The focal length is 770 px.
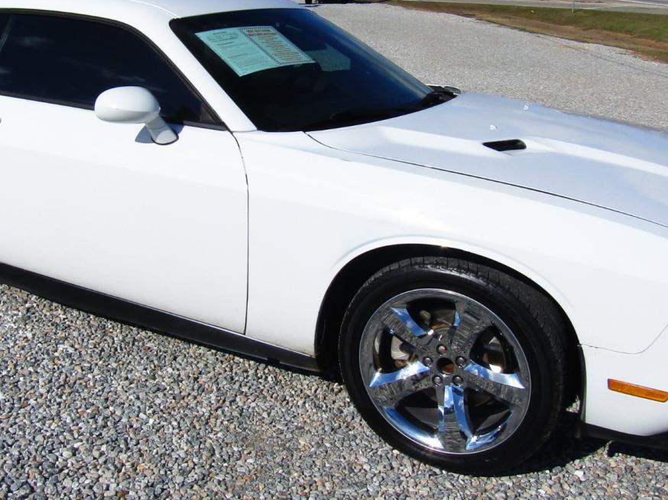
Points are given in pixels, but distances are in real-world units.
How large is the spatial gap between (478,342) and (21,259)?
1.94m

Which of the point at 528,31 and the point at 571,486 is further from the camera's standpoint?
the point at 528,31

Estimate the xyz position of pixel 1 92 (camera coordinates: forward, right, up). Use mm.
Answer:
(3167, -1428, 676)

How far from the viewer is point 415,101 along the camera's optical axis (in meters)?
3.50

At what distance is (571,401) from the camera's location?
258 centimetres

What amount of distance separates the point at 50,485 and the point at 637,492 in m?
1.92

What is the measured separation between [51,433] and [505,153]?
1.94 metres

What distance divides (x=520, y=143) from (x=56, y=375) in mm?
2074

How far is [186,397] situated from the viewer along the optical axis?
3041 millimetres

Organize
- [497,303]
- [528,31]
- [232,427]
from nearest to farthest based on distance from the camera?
[497,303]
[232,427]
[528,31]

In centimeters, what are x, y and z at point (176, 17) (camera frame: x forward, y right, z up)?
(306, -64, 96)

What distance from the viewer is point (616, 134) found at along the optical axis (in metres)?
3.37

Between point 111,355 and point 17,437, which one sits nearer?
point 17,437

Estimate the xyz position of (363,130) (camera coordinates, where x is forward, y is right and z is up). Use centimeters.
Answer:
(294, 11, 46)

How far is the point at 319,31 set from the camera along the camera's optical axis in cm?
369

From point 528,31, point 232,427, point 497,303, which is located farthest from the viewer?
point 528,31

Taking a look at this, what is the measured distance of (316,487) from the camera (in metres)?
2.59

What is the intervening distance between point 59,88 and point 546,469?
237cm

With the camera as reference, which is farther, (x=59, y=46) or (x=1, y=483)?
(x=59, y=46)

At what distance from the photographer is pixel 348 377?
2.73m

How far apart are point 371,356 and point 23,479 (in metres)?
1.23

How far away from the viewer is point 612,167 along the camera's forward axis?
2.86m

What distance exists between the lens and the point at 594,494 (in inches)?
104
